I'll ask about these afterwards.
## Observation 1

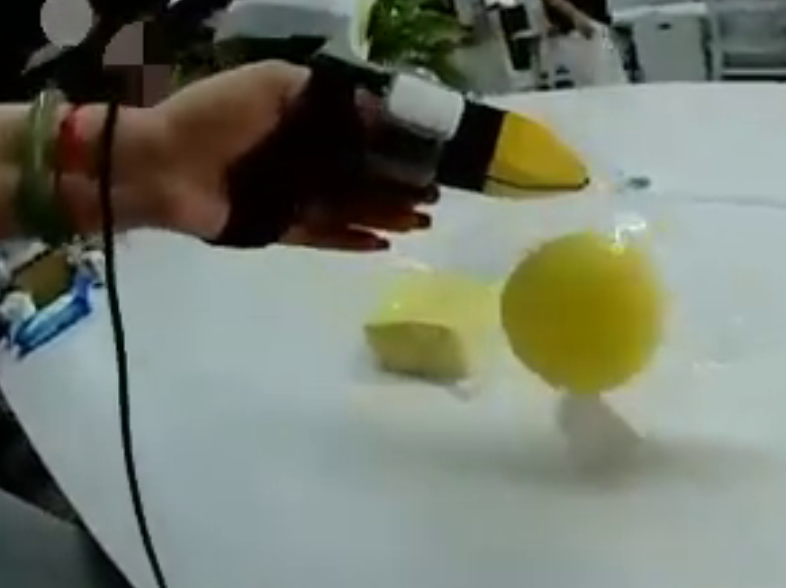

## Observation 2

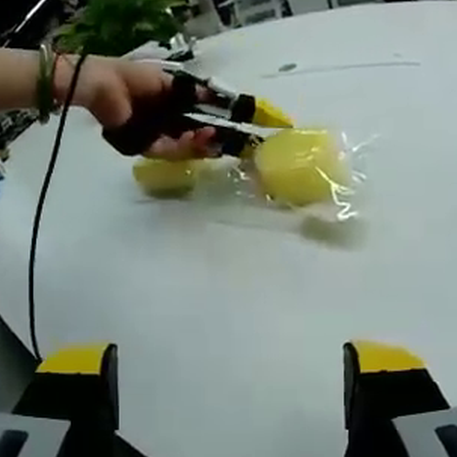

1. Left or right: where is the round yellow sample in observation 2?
right
